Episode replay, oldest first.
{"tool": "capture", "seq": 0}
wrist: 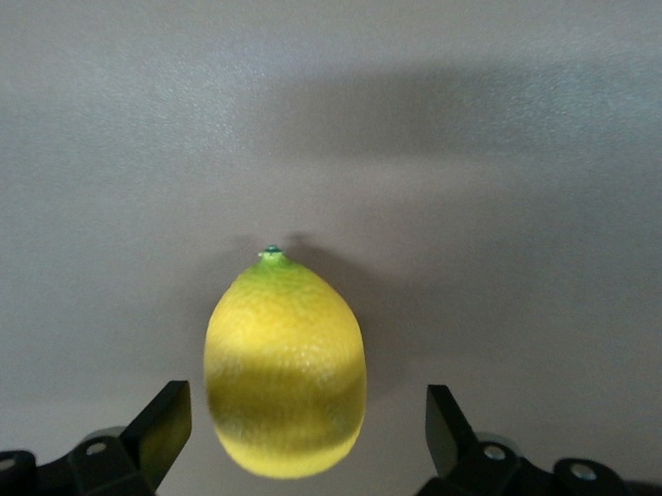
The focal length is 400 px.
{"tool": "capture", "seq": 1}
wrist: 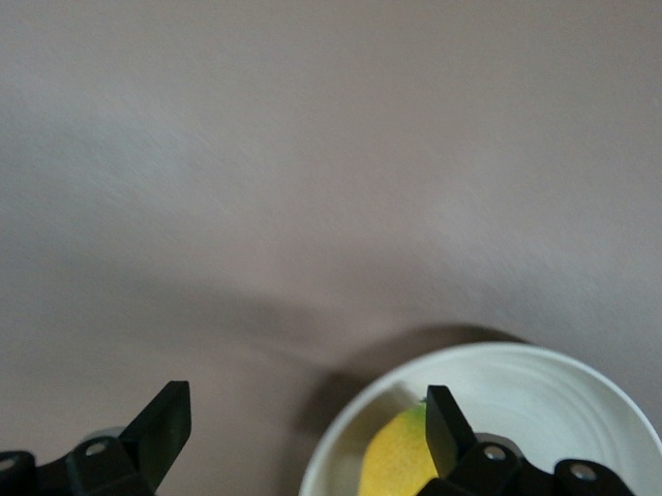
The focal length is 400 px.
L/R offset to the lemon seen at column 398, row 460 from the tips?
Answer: 3.8 centimetres to the right
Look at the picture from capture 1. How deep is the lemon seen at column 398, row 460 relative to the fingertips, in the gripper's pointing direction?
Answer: 0.7 centimetres
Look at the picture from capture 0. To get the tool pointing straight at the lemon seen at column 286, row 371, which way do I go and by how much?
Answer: 0.6 centimetres to the left; 2.5 centimetres up
